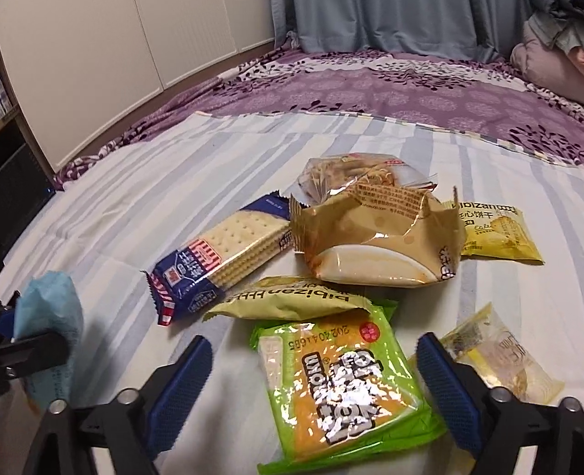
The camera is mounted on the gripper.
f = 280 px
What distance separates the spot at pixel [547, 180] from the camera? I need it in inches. about 8.5 inches
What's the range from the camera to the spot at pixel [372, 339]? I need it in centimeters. about 10.9 centimeters
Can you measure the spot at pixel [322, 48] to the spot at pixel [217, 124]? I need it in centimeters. about 89.8 centimeters
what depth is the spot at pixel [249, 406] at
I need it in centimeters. about 12.0 centimeters
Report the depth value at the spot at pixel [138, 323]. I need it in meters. about 0.171 meters
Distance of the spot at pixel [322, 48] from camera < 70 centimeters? no
